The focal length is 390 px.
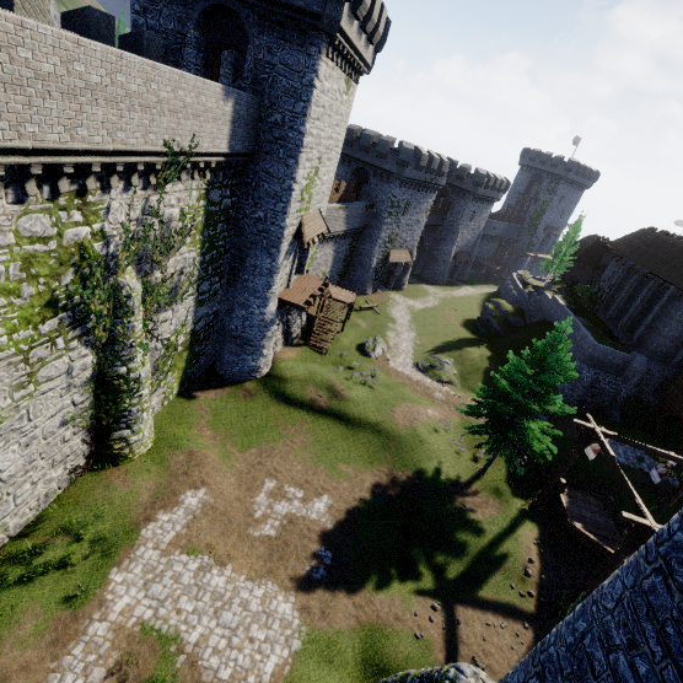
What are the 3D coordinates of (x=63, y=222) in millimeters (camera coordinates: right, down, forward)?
(-8316, -3520, 12131)

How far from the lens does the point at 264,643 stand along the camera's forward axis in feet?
44.7

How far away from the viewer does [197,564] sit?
15366mm

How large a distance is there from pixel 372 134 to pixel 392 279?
1773cm

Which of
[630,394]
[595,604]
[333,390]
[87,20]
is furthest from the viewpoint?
[630,394]

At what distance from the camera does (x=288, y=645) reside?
13.8 metres

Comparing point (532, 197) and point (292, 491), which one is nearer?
point (292, 491)

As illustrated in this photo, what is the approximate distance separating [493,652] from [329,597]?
699 cm

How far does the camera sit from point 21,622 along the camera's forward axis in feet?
40.1

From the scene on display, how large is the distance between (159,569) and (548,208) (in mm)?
84128

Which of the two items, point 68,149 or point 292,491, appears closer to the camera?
point 68,149

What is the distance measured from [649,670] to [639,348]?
117 ft

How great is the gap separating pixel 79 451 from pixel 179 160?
12.6m

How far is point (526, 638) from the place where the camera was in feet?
53.2

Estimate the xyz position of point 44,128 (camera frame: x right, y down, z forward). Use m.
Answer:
(-7.31, -5.24, 10.10)

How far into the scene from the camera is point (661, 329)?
104ft

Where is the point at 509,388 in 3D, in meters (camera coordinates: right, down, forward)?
(9.42, 2.69, 21.72)

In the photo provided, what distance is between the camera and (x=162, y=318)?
19.4m

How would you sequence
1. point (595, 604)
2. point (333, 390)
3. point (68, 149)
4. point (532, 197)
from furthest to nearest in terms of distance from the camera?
point (532, 197), point (333, 390), point (68, 149), point (595, 604)

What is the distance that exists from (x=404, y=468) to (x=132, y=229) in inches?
743

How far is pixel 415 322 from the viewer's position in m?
46.7

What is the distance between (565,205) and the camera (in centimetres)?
7814

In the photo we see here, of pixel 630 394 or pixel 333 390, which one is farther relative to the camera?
pixel 630 394
